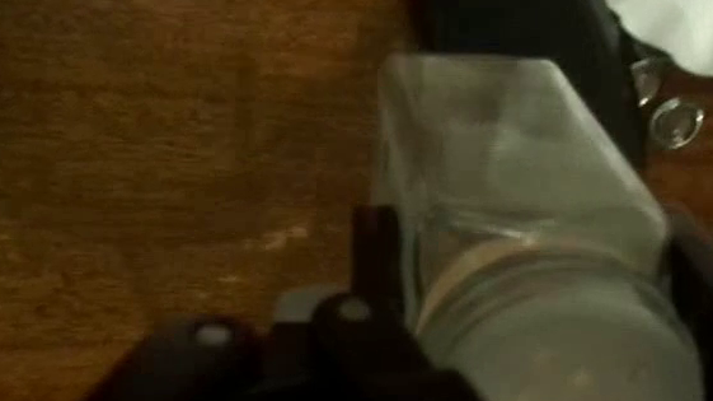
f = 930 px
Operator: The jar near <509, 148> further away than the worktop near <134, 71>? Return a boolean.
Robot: False
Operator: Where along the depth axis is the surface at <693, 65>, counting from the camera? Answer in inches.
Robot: Maybe 12.2 inches.
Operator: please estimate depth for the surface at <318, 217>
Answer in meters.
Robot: 0.346 meters or so.
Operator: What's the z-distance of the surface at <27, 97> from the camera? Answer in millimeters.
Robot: Looks like 311 millimeters.
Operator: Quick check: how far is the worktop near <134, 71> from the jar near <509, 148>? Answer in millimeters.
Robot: ~179 millimeters
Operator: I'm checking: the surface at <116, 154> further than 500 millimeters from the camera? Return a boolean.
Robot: False
